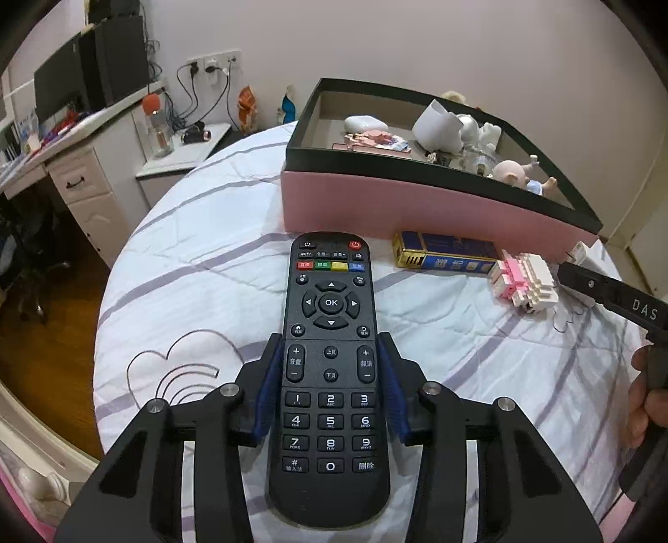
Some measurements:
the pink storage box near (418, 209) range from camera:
145 millimetres
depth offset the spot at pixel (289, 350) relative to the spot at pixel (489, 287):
-41 millimetres
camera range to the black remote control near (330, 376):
100 millimetres
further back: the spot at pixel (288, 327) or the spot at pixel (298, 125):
the spot at pixel (298, 125)
